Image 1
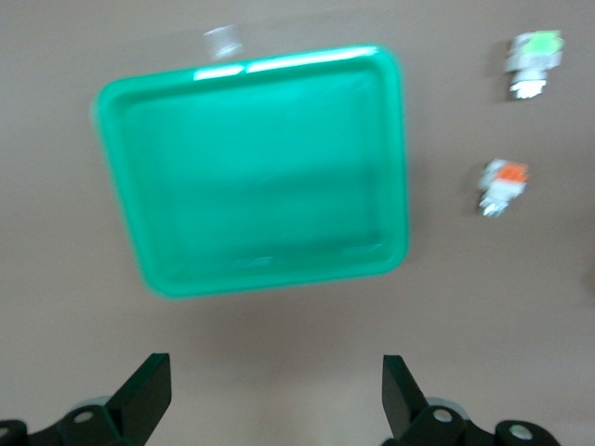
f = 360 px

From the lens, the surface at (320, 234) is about 46.1 centimetres away.
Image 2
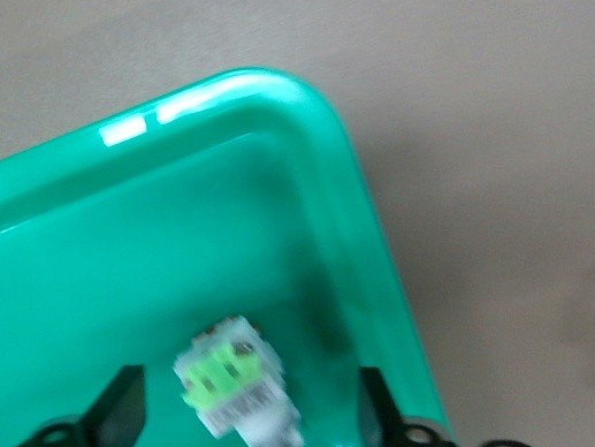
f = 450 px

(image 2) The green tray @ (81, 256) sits 19.3 centimetres from the camera.
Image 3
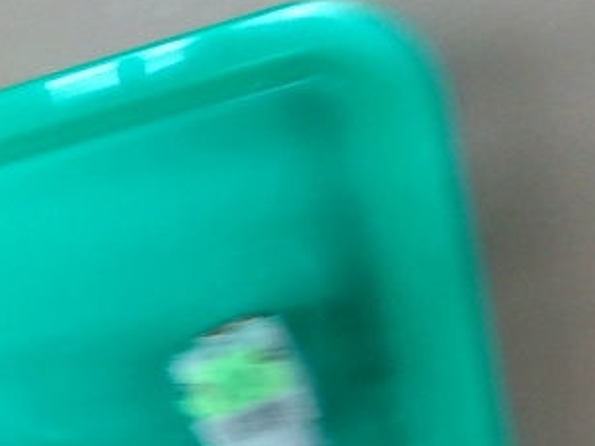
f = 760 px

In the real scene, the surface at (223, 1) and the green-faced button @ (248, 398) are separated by 13.1 centimetres, point to point.
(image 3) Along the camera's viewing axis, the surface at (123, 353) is 27.7 centimetres out.
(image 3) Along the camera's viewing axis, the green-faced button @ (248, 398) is 25.7 centimetres out.
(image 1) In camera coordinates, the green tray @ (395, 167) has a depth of 40.7 centimetres.
